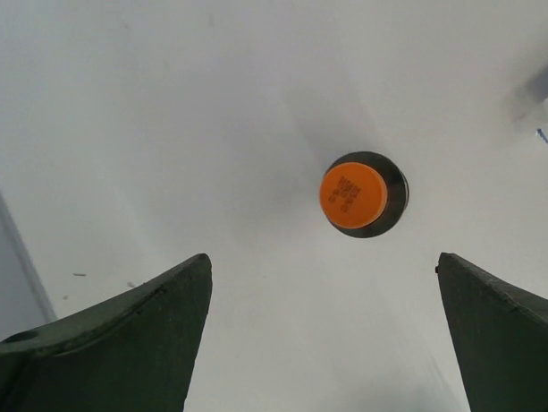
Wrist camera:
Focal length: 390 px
Right or left: which way to slide the gripper toward the orange cap at x=354, y=188? right
